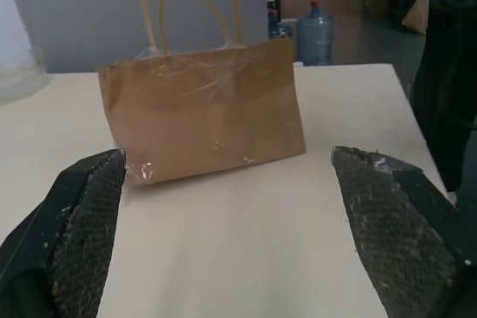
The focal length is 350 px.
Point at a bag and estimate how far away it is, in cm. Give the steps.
Position in the image: (199, 112)
Edges: (100, 83), (293, 48)
Apparent size = √((293 - 100)² + (83 - 48)²) = 196 px
True size ≈ 18.8 cm
Depth = focal length × true size / apparent size = 350 × 18.8 / 196 = 33.6 cm
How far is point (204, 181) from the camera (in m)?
0.355
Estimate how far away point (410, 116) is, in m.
0.411
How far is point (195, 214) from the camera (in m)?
0.319
